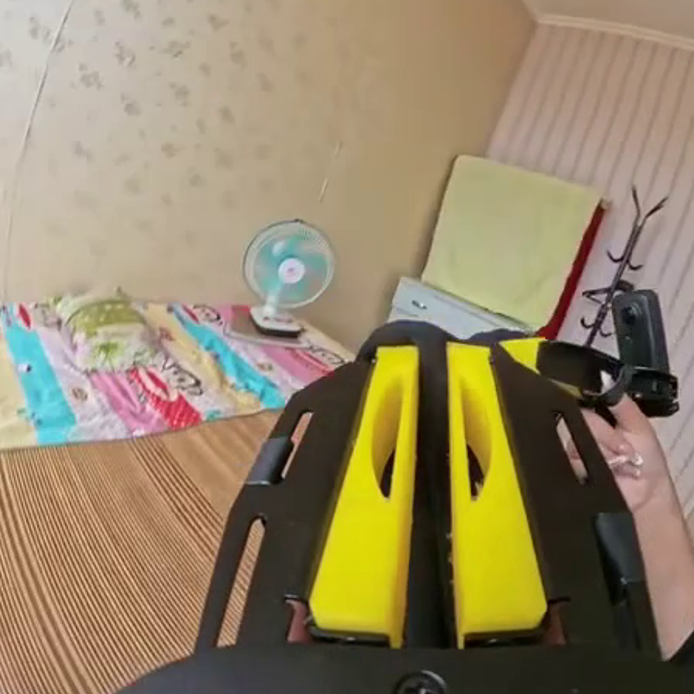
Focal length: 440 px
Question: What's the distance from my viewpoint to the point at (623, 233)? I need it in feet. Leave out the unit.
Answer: 9.4

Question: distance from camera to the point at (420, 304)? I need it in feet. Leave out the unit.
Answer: 11.3

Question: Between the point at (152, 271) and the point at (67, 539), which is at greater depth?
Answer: point at (152, 271)

